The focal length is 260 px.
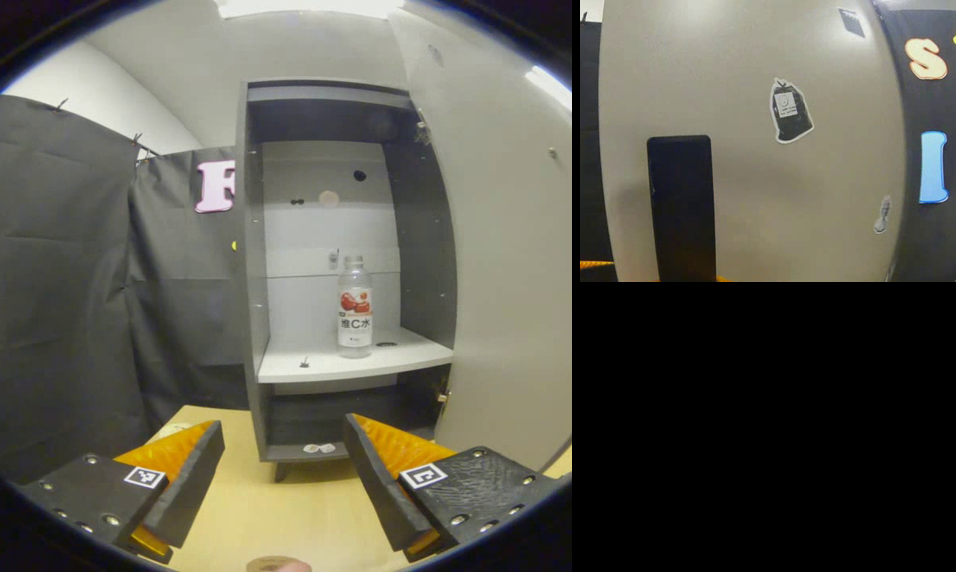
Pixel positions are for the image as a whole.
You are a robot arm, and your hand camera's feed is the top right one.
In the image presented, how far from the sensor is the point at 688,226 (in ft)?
0.331

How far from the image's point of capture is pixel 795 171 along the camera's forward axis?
17.2cm

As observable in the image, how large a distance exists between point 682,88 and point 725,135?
1.50 inches

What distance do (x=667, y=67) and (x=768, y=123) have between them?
7.1cm

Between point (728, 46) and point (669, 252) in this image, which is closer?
point (669, 252)

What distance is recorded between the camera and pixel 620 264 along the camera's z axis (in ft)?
0.317

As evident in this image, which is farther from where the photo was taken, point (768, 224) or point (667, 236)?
point (768, 224)

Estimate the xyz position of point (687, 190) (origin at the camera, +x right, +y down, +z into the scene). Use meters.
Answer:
(-0.034, 0.024, 0.103)

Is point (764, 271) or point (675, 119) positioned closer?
point (675, 119)

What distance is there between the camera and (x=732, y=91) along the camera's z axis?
14.8 centimetres

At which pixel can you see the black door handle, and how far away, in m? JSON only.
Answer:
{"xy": [680, 229], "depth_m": 0.099}

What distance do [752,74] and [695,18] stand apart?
0.178ft

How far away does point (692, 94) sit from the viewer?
133 mm

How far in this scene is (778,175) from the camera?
6.42 inches

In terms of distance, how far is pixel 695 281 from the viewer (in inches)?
3.93

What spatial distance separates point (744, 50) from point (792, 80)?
42 millimetres

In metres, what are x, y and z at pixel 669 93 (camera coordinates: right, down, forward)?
(-0.050, -0.029, 0.125)

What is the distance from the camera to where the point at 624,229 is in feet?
0.334
